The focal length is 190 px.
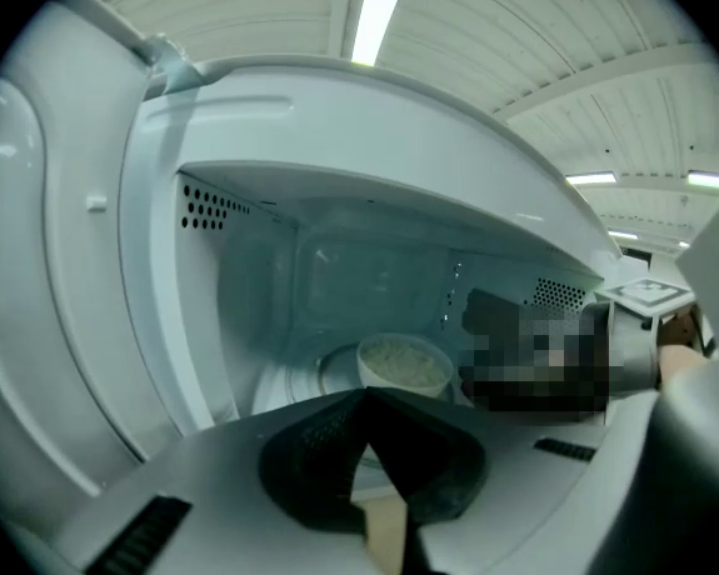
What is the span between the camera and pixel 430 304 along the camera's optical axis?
36.1cm

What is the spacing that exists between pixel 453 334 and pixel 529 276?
171mm

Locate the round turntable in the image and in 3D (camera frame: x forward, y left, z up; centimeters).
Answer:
(298,378), at (20.4, 7.3, -10.7)

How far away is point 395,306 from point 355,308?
0.08 meters

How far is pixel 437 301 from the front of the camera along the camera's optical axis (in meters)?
0.36

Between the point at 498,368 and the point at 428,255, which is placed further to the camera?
the point at 428,255

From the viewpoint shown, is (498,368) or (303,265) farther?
(303,265)

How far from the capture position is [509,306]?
0.686ft

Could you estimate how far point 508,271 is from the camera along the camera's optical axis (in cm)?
21.7

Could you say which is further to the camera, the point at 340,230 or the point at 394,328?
the point at 394,328

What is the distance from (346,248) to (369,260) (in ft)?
0.15

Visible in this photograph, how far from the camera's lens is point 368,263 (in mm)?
327

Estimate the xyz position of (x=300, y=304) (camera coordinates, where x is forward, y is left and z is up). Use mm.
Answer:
(317, 101, -29)

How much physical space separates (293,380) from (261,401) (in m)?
0.05

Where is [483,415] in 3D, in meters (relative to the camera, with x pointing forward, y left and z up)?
(0.057, -0.049, -0.051)

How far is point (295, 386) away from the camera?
0.19 meters

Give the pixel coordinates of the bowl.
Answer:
(405,366)

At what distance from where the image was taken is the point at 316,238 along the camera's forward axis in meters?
0.30

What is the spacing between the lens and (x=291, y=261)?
0.941 feet
